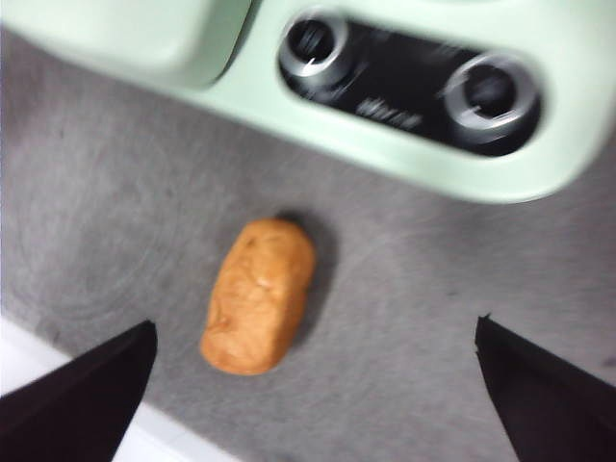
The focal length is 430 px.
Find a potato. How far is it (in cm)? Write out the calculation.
Position in the image: (257, 298)
Endpoints: (239, 374), (278, 220)
Size in pixels = √((278 - 239)² + (374 - 220)²) = 159 px
Actual size ≈ 9.0 cm
Distance from the camera = focal length · actual size / size in pixels = 430 · 9.0 / 159 = 24.3 cm
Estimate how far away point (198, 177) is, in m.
0.30
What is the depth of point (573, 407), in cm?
8.2
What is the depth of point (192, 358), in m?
0.30
